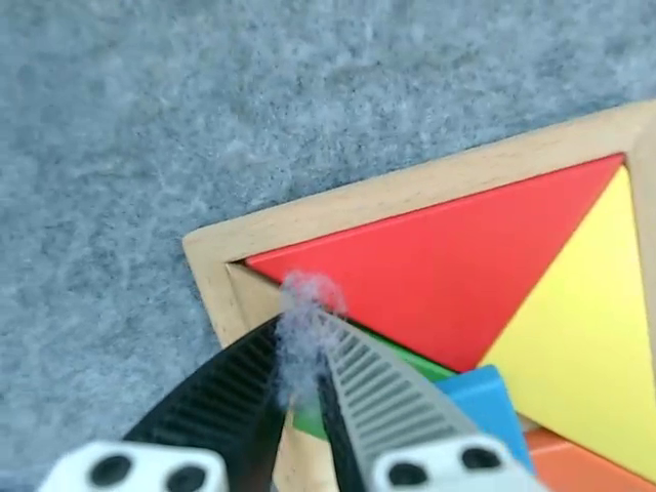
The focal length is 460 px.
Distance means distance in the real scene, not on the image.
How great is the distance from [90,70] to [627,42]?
0.131 metres

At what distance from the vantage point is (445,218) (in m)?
0.114

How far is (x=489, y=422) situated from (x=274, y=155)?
8.9cm

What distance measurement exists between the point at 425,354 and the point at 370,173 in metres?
0.050

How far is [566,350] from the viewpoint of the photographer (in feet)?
0.404

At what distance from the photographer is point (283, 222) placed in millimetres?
117

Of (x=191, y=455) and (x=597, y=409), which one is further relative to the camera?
(x=597, y=409)

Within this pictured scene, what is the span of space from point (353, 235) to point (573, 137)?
0.185 ft

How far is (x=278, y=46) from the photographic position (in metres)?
0.113

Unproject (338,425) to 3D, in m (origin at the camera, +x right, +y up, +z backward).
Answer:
(0.002, -0.035, -0.091)

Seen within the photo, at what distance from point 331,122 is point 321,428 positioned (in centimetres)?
8.7

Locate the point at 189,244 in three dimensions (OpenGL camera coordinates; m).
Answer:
(-0.036, 0.001, -0.119)

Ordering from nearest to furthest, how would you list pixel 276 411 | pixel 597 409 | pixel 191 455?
pixel 191 455 < pixel 276 411 < pixel 597 409

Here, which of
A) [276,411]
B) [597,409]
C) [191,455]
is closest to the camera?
[191,455]

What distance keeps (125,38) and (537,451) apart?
0.155 metres

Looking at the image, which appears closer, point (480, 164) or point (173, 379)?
point (480, 164)

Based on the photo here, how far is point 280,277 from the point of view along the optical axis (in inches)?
4.72

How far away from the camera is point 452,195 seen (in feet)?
0.372

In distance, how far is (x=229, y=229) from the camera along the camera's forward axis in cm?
11.8

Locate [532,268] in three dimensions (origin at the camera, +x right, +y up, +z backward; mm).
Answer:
(52, -5, -117)

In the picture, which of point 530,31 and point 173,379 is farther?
point 173,379

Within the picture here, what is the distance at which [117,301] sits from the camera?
132mm

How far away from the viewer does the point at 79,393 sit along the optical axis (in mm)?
140
